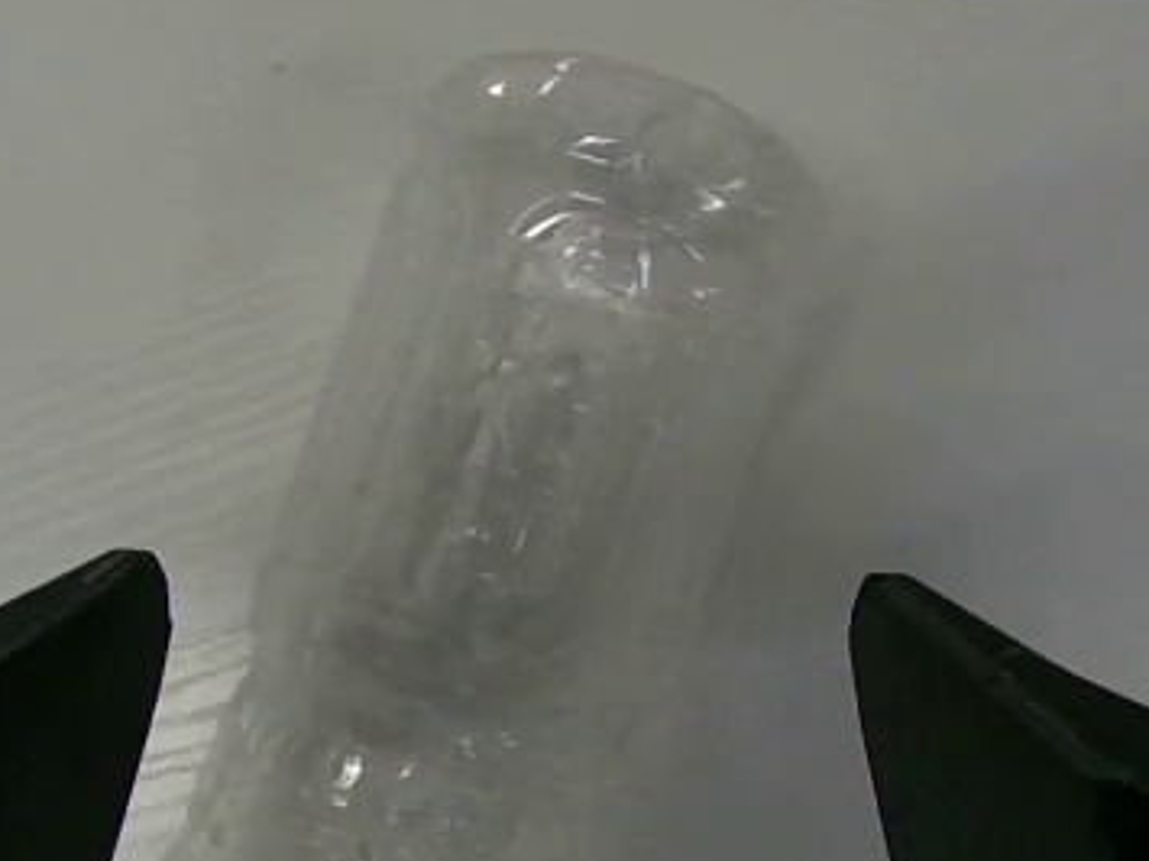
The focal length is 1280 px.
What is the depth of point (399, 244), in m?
0.224
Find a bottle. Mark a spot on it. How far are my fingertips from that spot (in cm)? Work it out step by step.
Where the fingertips would meet: pixel (501, 598), depth ≈ 14.9 cm
Bottle: pixel (558, 377), depth ≈ 22.2 cm
Forward = object depth - fingertip depth = 22.2 - 14.9 = 7.3 cm
Right of the fingertips ≈ 0.7 cm
Down from the fingertips ≈ -3.0 cm
Straight-line distance = √(forward² + right² + down²) = √(7.3² + 0.7² + (-3.0)²) = 7.9 cm
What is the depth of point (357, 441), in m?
0.220
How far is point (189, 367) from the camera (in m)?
0.221
